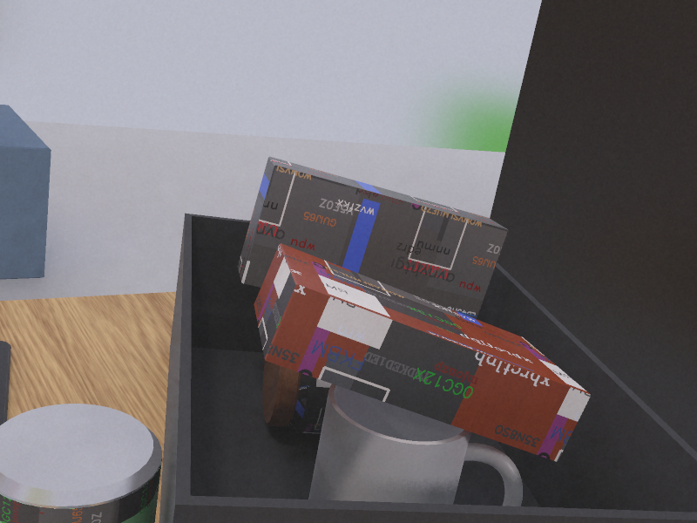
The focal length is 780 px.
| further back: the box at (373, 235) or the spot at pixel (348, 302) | box at (373, 235) |
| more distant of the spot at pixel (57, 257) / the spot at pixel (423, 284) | spot at pixel (57, 257) |
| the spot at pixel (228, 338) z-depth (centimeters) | 67.8 |
